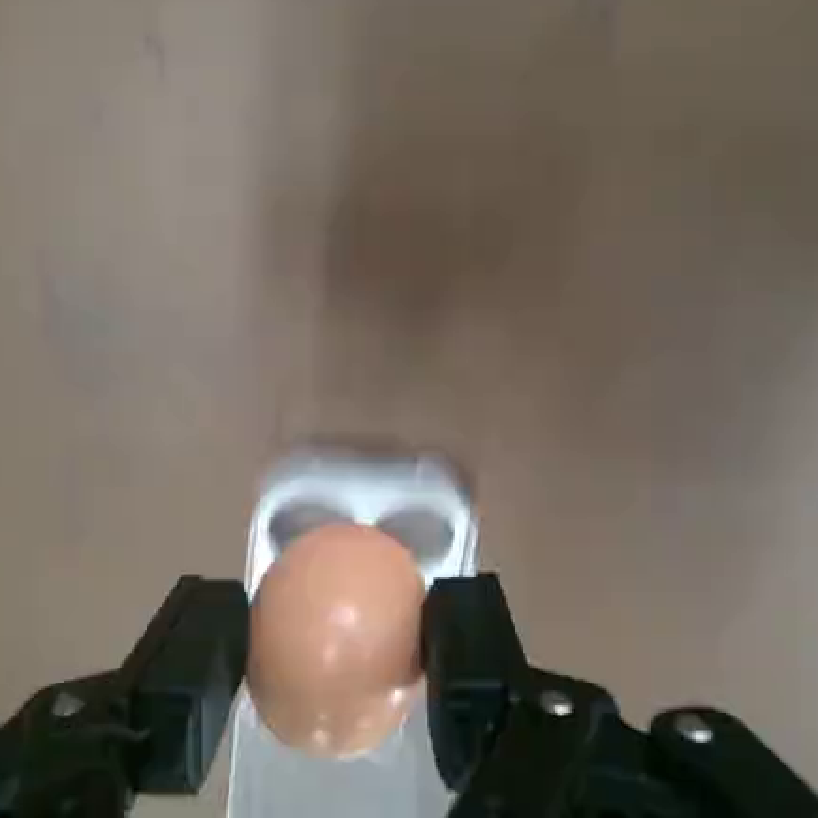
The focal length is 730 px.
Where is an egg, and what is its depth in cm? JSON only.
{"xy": [335, 610], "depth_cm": 12.4}
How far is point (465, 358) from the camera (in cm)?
34.1
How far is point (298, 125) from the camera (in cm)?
29.9
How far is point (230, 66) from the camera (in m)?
0.289
